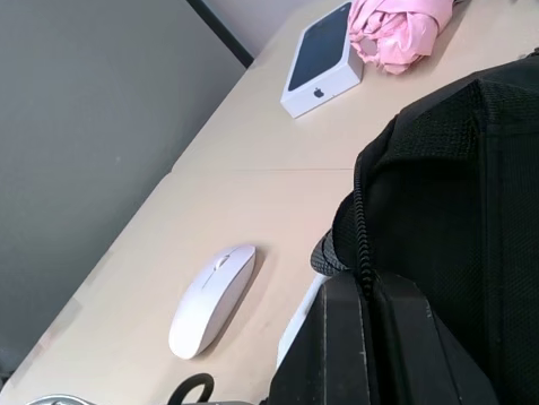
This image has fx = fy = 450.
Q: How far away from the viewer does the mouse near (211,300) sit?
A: 36.5 centimeters
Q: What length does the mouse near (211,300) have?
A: 10.9 centimeters
